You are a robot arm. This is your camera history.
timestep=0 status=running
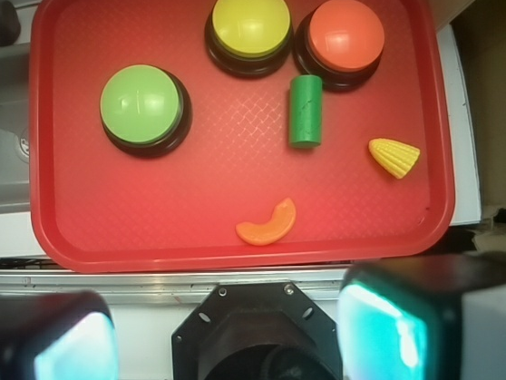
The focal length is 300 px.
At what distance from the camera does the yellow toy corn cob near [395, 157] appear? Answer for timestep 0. roughly 28.4cm
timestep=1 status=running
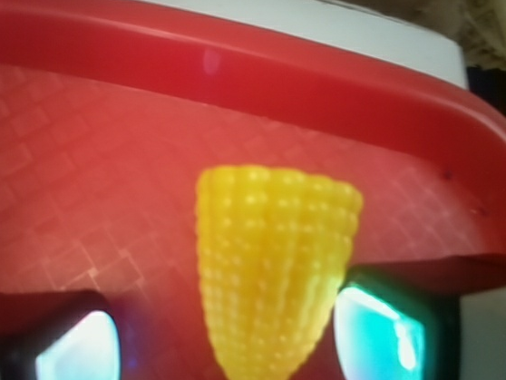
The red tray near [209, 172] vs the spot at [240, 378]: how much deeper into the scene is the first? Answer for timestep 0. roughly 11.0cm
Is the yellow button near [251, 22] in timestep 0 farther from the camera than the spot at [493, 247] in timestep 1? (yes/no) yes
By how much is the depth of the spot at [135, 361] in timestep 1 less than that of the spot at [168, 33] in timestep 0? 23.7cm
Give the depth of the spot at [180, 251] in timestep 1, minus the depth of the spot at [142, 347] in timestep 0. -19.7cm
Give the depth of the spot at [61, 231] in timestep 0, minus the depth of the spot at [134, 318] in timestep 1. 20.8cm
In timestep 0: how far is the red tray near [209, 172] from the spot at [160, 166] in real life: roughly 4.8cm
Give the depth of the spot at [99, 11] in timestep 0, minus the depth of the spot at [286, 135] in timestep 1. 20.8cm
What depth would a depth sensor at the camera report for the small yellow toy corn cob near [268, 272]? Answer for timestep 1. roughly 5.5cm
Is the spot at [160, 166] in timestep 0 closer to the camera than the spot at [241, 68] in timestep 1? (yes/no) no
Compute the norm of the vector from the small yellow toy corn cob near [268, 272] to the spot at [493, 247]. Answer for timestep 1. roughly 7.9cm
